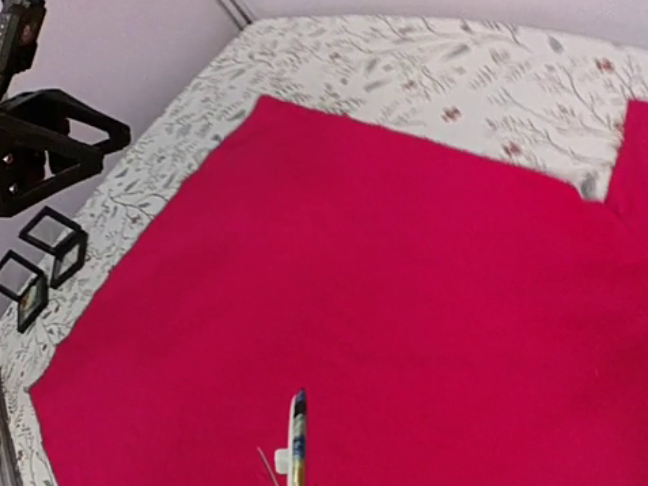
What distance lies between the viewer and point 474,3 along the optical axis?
44.0 cm

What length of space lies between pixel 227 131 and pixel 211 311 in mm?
262

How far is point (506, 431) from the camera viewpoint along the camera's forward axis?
8.75 inches

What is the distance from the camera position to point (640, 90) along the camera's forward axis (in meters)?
0.297

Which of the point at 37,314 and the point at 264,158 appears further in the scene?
the point at 37,314

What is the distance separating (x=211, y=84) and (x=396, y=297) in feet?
1.680

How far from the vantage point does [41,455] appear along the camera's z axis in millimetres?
397

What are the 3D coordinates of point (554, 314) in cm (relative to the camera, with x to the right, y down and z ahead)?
(13.5, 3.9, 24.5)

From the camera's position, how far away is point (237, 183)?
1.549 ft

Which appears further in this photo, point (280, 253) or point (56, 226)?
point (56, 226)

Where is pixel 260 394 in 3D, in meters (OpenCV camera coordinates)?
(-0.045, 0.107, 0.313)

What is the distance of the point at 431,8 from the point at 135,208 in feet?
1.464

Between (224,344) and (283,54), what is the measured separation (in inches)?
16.68

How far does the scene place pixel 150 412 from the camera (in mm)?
354

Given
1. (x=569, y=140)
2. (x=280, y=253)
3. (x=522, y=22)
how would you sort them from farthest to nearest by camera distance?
(x=522, y=22) → (x=280, y=253) → (x=569, y=140)

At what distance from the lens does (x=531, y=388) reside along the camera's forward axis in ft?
0.749

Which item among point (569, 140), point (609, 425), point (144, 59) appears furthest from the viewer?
point (144, 59)

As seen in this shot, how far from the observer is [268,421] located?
297mm

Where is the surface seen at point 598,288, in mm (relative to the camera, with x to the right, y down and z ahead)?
(161, 24, 239)

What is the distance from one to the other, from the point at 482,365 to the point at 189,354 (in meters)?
0.237

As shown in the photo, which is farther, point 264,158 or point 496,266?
point 264,158

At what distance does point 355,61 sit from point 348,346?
34.3 cm

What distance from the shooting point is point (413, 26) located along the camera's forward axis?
49.1 cm
